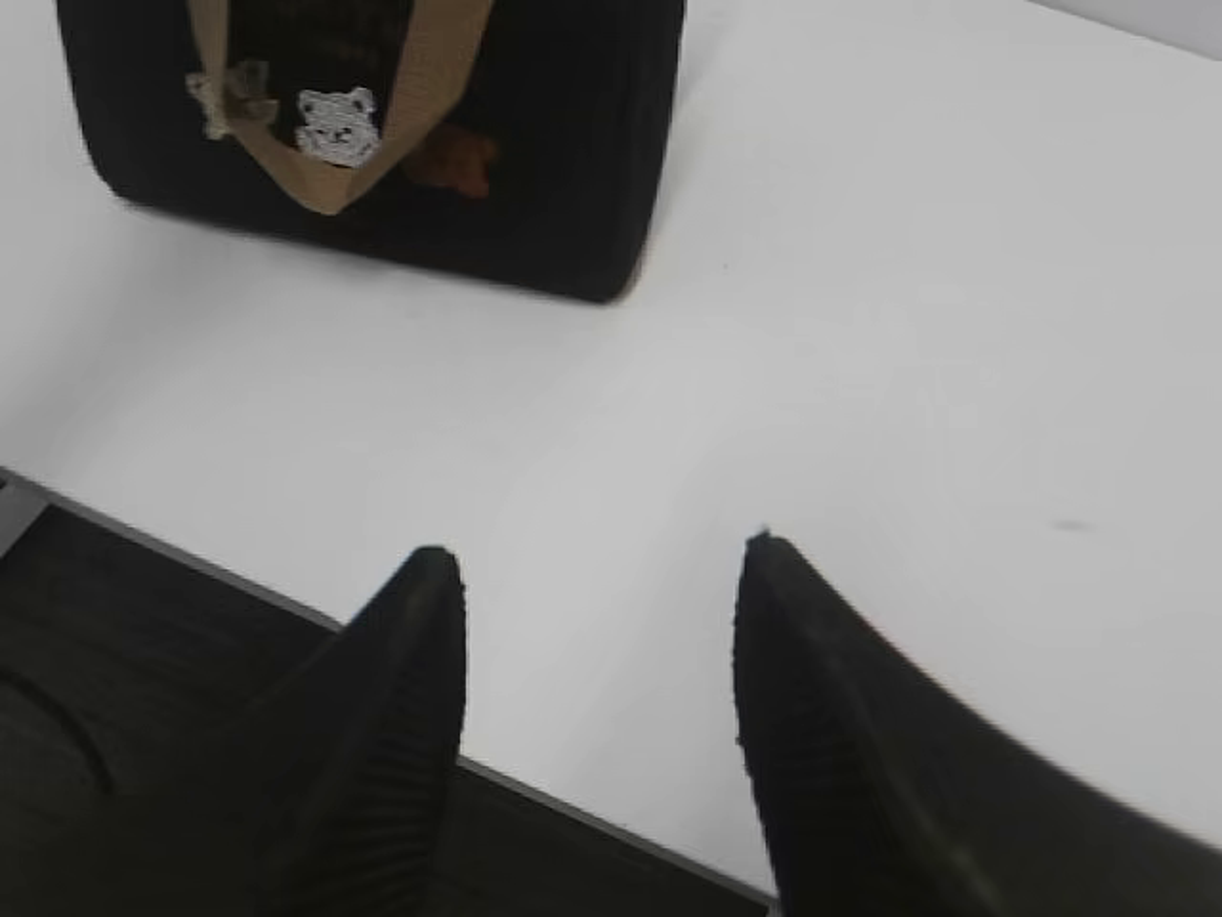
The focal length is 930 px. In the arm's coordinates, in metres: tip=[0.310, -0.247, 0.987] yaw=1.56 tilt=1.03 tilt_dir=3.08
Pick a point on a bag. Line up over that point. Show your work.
Bag: pixel (548, 90)
Spot straight below the gripper: (546, 895)
Gap right in the picture ≈ -0.009 m
Gap up in the picture ≈ 0.262 m
Picture right, in the arm's axes = (cos(yaw), sin(yaw)) = (cos(1.56), sin(1.56)) = (0.011, 1.000)
Picture up, in the arm's axes = (-sin(yaw), cos(yaw)) = (-1.000, 0.011)
Move = gap right × picture right + gap up × picture up = -0.009 × (0.011, 1.000) + 0.262 × (-1.000, 0.011) = (-0.262, -0.006) m
New position = tip + move = (0.310, -0.247) + (-0.262, -0.006) = (0.048, -0.253) m
Length of the move = √((-0.262)² + (-0.006)²) = 0.262 m
Lined up before the move (within 0.02 m)? 0.262 ≥ 0.02, so no
